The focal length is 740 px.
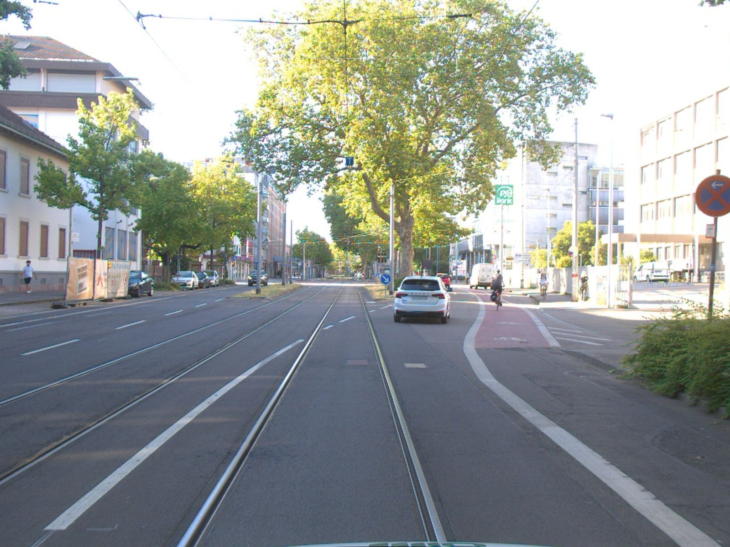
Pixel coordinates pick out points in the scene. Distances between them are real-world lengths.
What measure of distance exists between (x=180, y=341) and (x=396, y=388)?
26.1ft

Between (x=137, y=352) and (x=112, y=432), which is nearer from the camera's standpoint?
(x=112, y=432)

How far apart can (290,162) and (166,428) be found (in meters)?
45.1

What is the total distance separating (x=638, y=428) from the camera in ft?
24.6

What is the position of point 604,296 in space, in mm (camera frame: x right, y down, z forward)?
(12080, 1121, 36806)

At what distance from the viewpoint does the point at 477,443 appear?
6.72m

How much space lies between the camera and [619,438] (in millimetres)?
6979

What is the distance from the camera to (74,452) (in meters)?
6.32

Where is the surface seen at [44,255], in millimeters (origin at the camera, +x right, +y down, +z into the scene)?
(-18533, -992, 43281)

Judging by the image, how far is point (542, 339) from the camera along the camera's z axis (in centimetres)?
1836

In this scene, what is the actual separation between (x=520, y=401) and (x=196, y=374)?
15.9 ft

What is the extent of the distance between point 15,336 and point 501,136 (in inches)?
1618

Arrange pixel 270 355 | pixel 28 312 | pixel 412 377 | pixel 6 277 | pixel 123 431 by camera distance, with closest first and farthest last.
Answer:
1. pixel 123 431
2. pixel 412 377
3. pixel 270 355
4. pixel 28 312
5. pixel 6 277

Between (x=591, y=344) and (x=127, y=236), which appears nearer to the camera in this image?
(x=591, y=344)

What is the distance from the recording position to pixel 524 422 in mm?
7828

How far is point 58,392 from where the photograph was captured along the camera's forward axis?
371 inches

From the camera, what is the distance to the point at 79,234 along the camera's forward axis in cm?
4773

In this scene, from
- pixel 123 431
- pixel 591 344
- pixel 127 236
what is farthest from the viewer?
pixel 127 236

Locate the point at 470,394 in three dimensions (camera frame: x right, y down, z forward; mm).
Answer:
(1377, 1501, 9591)

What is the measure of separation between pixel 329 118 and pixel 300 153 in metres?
3.58

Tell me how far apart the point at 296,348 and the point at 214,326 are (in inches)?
242

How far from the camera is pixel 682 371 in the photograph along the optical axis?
9749 mm

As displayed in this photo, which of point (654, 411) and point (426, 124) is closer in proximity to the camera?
point (654, 411)
